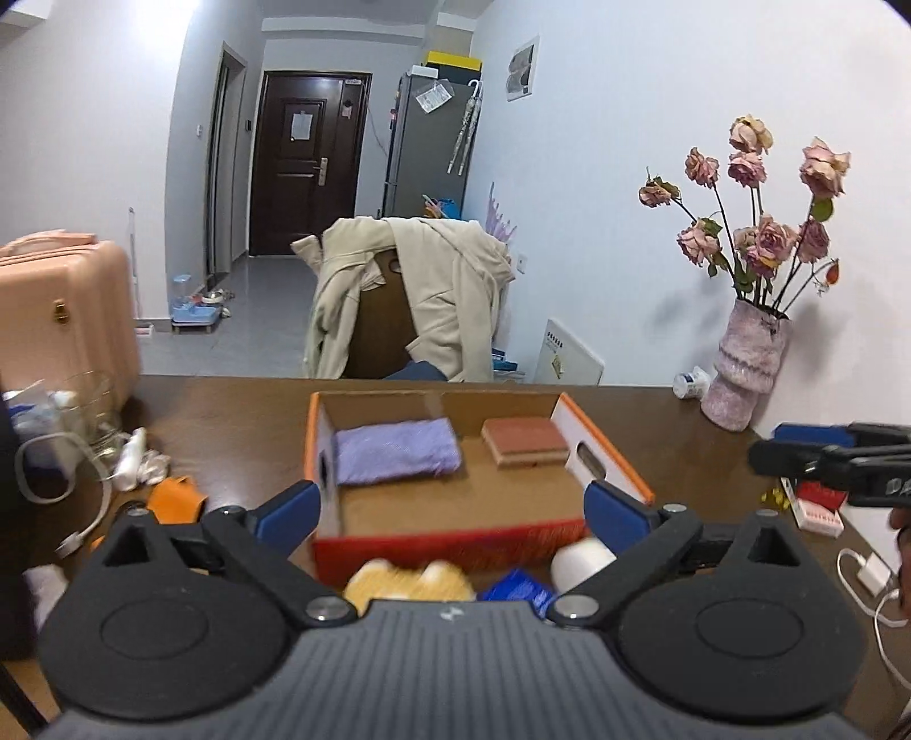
Which is further off, the purple cloth at (377,453) or the white roll at (574,563)? Answer in a sentence.
Of the purple cloth at (377,453) and the white roll at (574,563), the one with the larger depth is the purple cloth.

length the purple cloth at (377,453) please
Answer in a sentence.
Measured along its longest side, the purple cloth at (377,453) is about 13.8 centimeters.

What's nearer the camera in this picture, the beige coat at (456,271) or the blue packet at (517,587)? Answer in a sentence.
Out of the beige coat at (456,271) and the blue packet at (517,587), closest to the camera is the blue packet.

